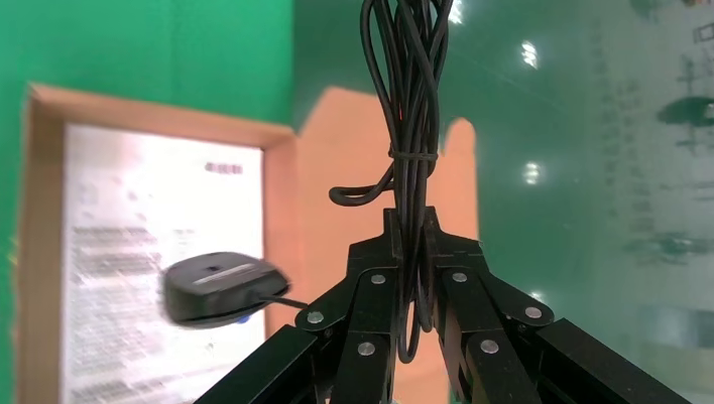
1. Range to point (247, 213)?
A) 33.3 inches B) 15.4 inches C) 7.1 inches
B
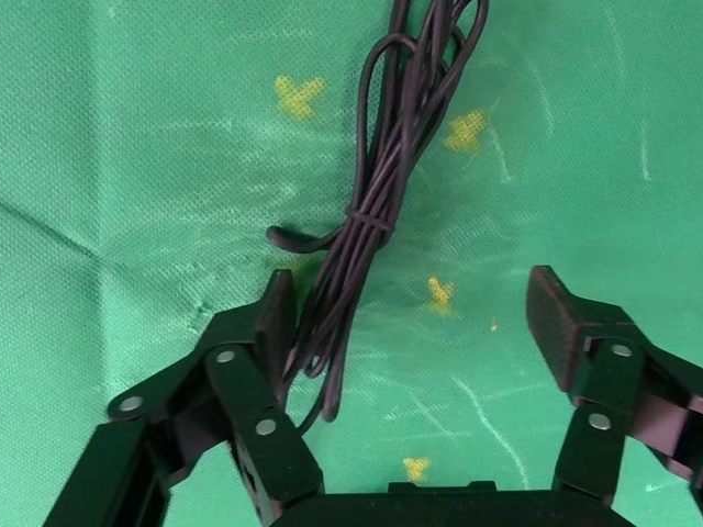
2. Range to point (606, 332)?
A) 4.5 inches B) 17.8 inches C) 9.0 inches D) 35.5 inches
A
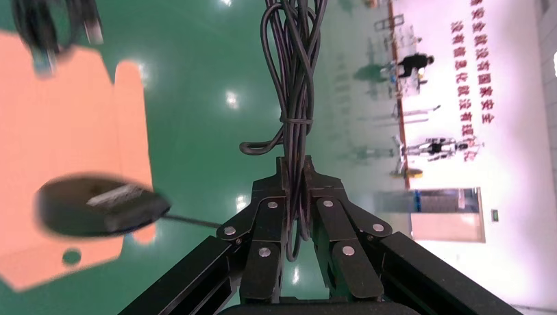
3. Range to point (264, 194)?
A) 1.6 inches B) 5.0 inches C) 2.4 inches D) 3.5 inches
B
